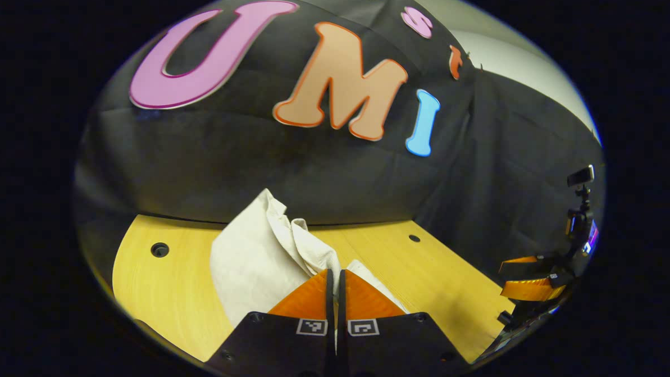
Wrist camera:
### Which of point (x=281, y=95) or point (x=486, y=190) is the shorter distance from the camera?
Point (x=281, y=95)

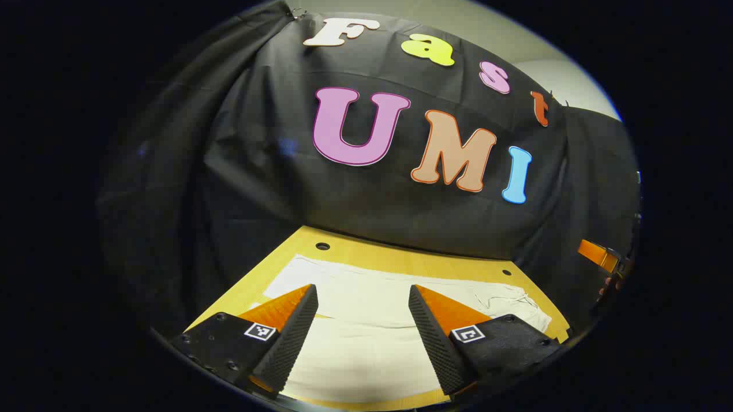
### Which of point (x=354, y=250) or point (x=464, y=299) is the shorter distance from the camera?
Point (x=464, y=299)

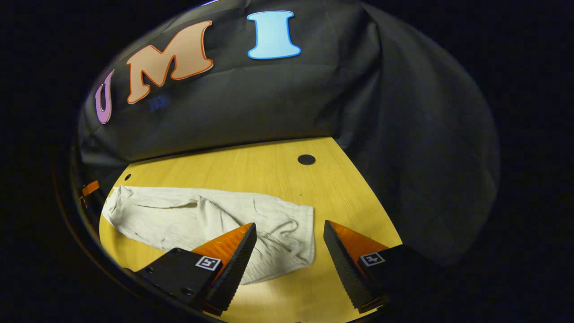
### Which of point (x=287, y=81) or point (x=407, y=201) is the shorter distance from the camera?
Point (x=287, y=81)

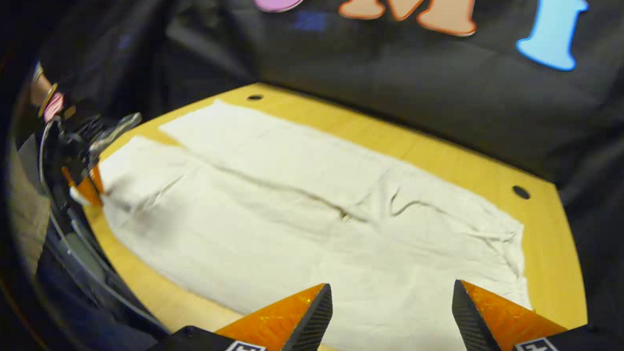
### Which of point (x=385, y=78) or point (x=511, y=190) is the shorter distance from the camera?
Point (x=511, y=190)

